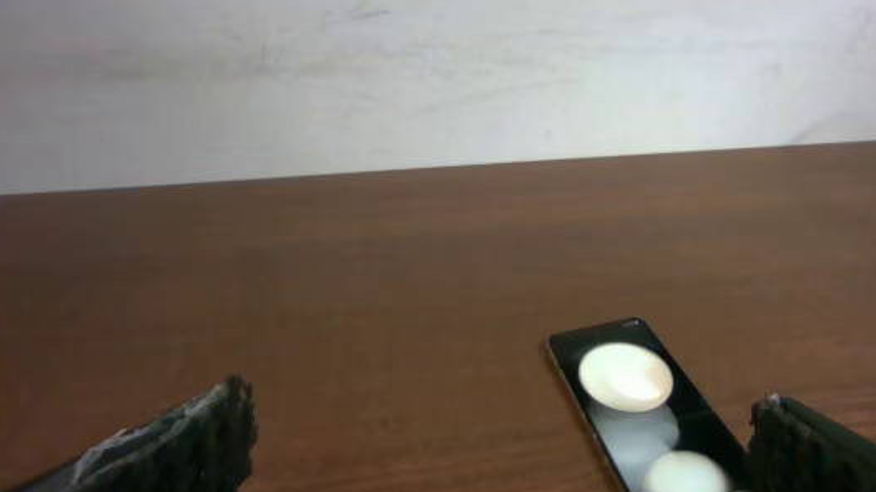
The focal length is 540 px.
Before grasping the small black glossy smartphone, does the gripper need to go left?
No

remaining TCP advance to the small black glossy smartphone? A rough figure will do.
About 13 centimetres

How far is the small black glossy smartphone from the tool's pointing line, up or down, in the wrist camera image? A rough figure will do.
Down by 16 centimetres

